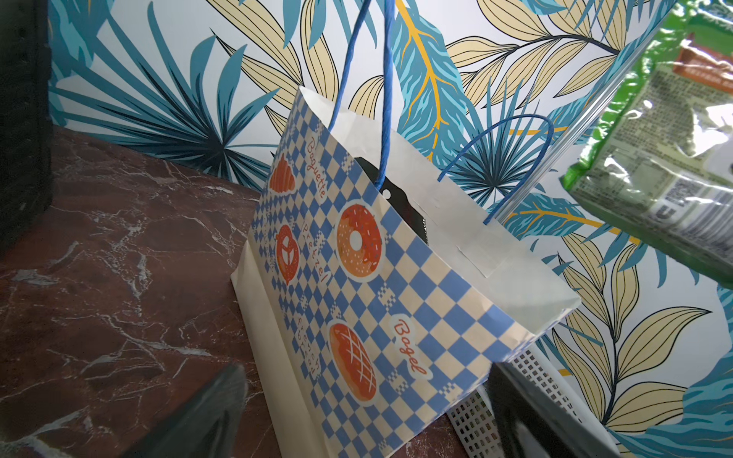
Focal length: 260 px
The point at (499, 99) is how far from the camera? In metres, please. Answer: 0.692
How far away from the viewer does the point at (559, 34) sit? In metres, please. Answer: 0.639
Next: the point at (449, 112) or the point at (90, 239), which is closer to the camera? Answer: point at (90, 239)
